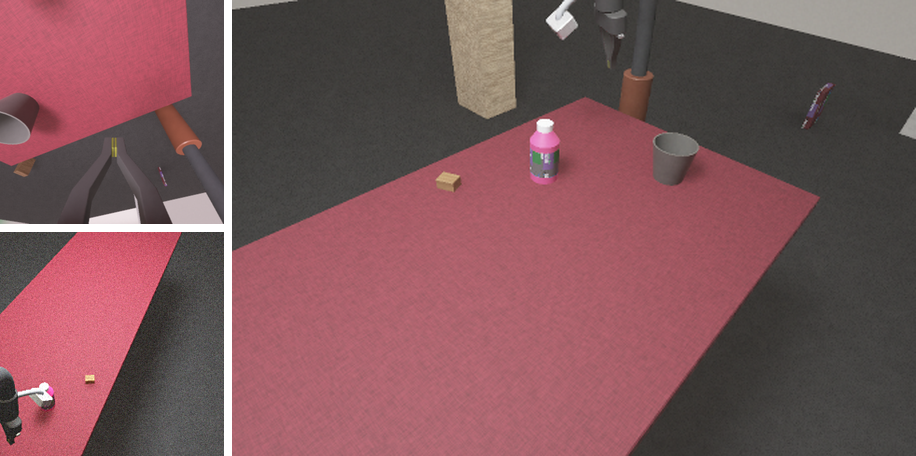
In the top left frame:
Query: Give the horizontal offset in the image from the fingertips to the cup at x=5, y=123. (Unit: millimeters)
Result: Left by 239 millimeters.
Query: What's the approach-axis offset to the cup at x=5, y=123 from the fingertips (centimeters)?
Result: 12.0 centimeters.
